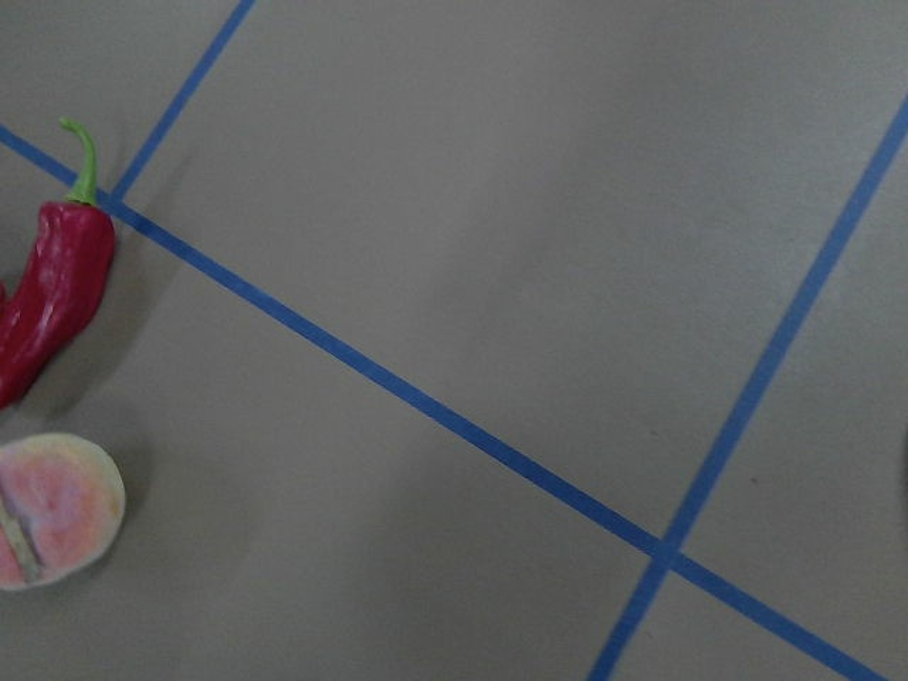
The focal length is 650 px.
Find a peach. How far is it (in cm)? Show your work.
Position in the image: (61, 483)
Opposite edges: (62, 434), (62, 576)
Size in pixels = 576 - 434 = 142 px
Physical size ≈ 7.7 cm
Depth = focal length * physical size / size in pixels = 650 * 7.7 / 142 = 35.2 cm
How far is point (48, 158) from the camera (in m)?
0.449
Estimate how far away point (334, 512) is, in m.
0.370
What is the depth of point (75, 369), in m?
0.413
